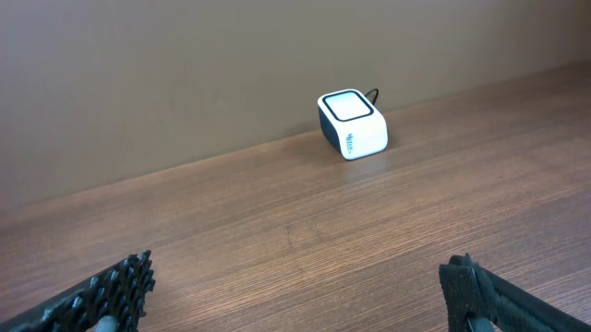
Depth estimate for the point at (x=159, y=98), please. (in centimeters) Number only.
55.5

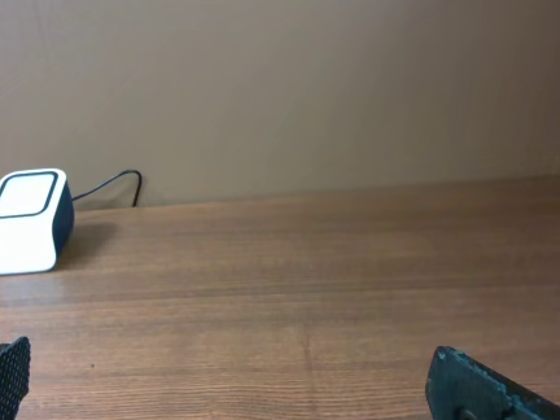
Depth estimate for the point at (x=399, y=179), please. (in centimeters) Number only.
65.9

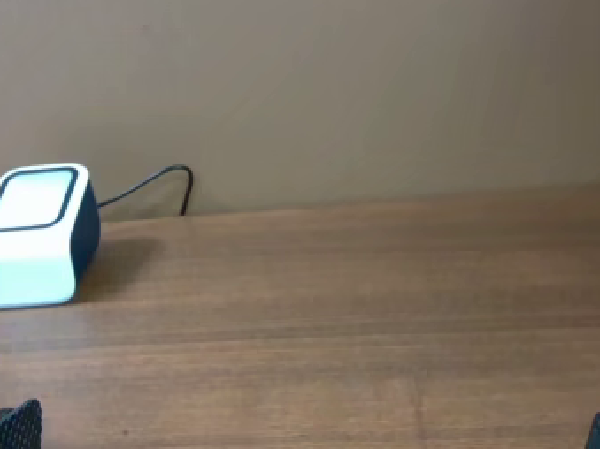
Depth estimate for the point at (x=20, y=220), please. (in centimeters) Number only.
49.4

